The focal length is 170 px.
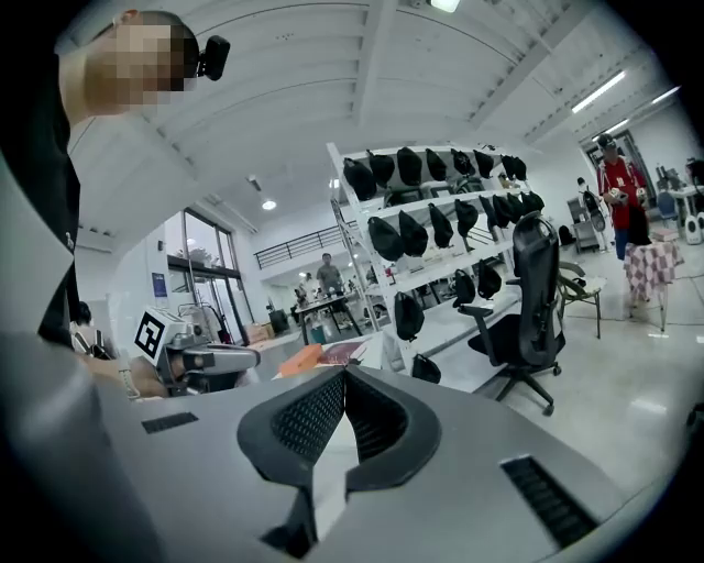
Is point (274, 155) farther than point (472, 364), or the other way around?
point (274, 155)

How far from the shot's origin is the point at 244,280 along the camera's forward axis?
5.237 meters

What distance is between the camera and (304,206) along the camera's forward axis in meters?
5.714

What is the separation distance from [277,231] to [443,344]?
6.386 meters

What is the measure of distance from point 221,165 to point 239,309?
4401mm

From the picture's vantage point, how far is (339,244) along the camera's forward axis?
615.4 cm

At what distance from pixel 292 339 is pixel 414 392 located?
4.222m

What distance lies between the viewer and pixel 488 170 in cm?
98.2

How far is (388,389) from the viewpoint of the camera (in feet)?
0.230

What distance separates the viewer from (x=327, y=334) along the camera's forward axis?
10.501ft

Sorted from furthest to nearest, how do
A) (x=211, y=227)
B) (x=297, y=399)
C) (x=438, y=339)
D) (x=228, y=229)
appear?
(x=228, y=229) > (x=211, y=227) > (x=438, y=339) > (x=297, y=399)

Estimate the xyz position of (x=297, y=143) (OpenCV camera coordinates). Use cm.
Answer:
(-55.9, -148.6, 143.8)

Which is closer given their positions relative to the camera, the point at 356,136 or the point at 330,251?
the point at 356,136

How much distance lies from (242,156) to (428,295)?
142.91 inches

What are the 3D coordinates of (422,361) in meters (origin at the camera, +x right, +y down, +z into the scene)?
(0.399, 0.432, 0.816)

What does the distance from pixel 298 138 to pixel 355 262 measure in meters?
1.478

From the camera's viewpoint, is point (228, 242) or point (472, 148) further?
point (228, 242)

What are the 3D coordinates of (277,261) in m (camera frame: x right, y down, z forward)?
(-2.649, -0.769, 5.825)

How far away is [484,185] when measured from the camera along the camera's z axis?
1.169 meters

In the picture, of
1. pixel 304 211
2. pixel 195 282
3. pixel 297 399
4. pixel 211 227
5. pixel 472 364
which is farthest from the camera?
pixel 304 211

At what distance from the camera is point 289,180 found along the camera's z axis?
4255 millimetres

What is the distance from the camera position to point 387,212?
2.884 feet

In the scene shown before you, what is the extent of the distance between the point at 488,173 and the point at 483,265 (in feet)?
2.852
